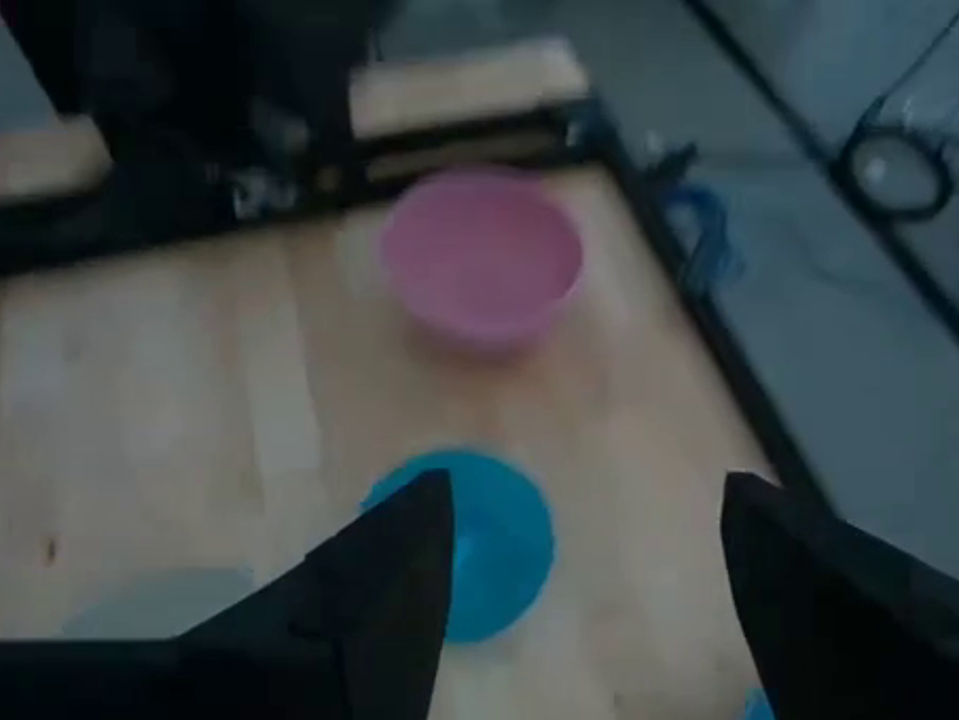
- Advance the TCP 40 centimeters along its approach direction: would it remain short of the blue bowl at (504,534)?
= no
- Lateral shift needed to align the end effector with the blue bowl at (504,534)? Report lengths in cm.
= left 1.7
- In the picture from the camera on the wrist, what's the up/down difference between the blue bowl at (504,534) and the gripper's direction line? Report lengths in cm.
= down 19.5
